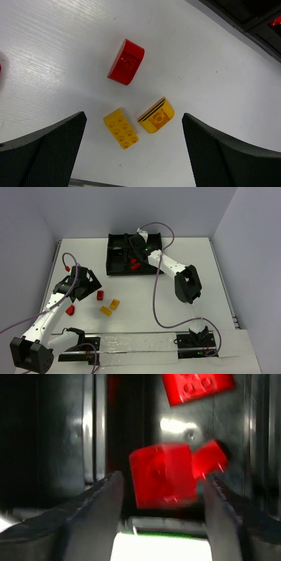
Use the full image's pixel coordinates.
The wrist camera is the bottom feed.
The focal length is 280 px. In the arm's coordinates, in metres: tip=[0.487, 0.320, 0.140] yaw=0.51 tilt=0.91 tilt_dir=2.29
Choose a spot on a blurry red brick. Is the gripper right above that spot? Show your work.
Blurry red brick: at (159, 472)
Where the gripper would land: (194, 468)
Offset right in the image ≈ -0.027 m
Offset up in the image ≈ -0.002 m
Image right, in the arm's axes = (cos(yaw), sin(yaw)) = (cos(0.51), sin(0.51)) = (0.873, 0.488)
Image up, in the arm's axes = (-sin(yaw), cos(yaw)) = (-0.488, 0.873)
Move = offset right × image right + offset up × image up = -0.027 × (0.873, 0.488) + (-0.002) × (-0.488, 0.873) = (-0.023, -0.015) m
Goal = tip + move = (0.487, 0.320) + (-0.023, -0.015) = (0.464, 0.305) m
Length of the move = √((-0.023)² + (-0.015)²) = 0.027 m
Lined up (within 0.02 m)? 0.027 ≥ 0.02, so no
